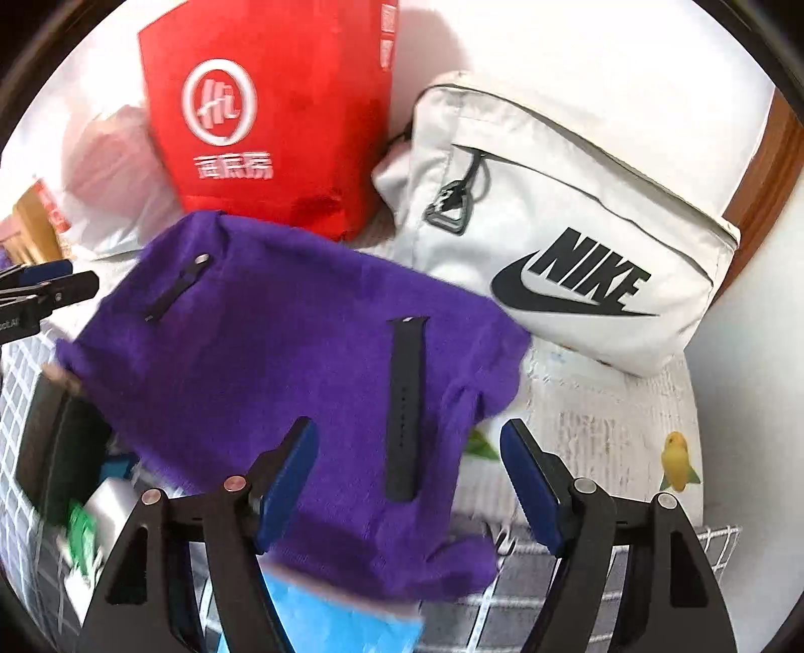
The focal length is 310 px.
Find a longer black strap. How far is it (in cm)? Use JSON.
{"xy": [408, 329], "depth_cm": 23.5}
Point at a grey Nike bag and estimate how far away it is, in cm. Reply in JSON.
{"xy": [506, 200], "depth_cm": 18.7}
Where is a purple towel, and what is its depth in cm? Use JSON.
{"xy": [283, 332], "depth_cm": 22.6}
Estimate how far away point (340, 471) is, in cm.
17.7
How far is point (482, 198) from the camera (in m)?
0.194
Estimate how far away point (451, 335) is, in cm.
22.4
